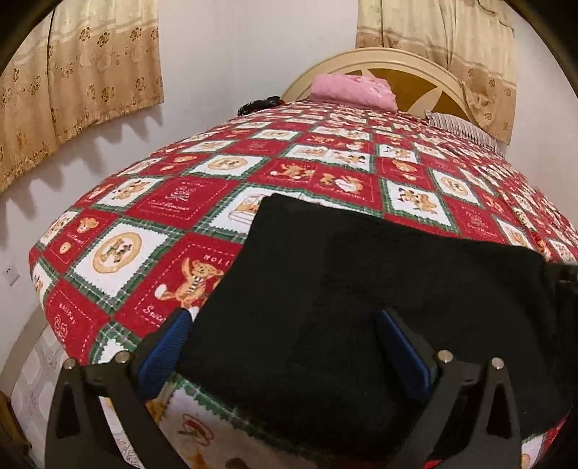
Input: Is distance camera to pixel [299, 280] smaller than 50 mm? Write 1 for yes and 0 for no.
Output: 0
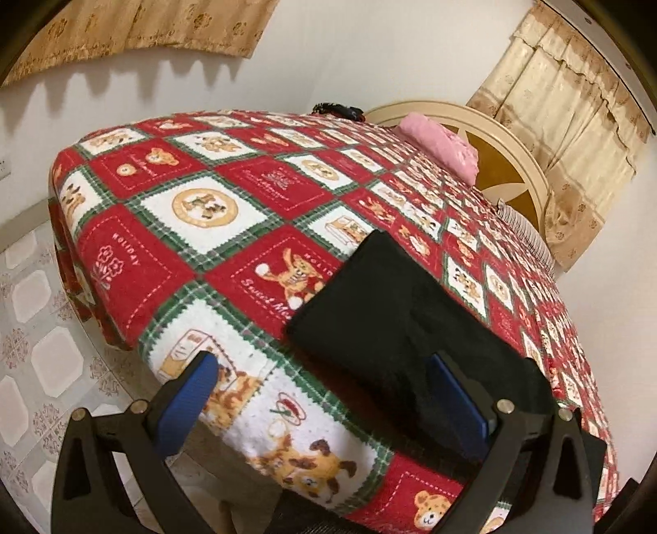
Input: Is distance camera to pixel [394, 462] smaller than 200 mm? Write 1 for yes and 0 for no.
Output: 1
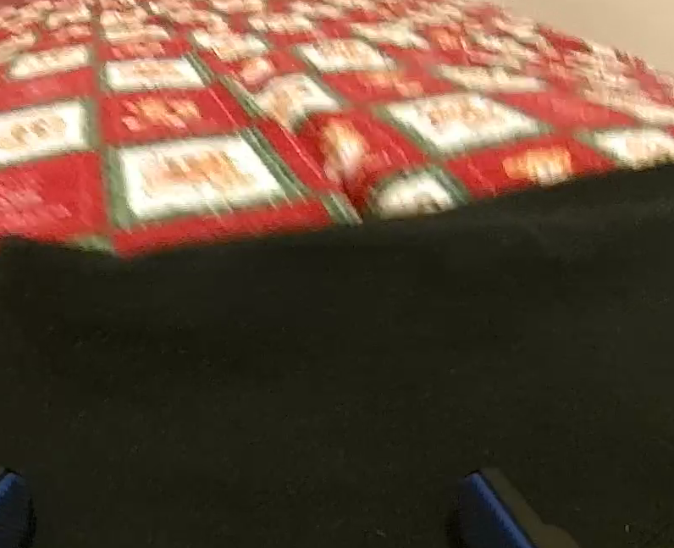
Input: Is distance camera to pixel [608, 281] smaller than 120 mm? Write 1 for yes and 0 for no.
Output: 0
